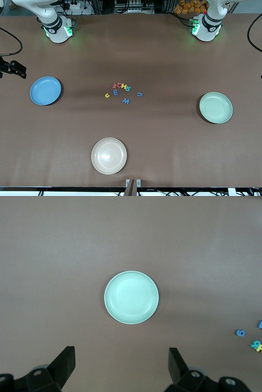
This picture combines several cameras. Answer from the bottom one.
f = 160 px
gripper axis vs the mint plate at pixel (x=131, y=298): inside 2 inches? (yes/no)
yes

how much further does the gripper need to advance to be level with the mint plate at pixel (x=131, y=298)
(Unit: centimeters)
44.4 centimeters

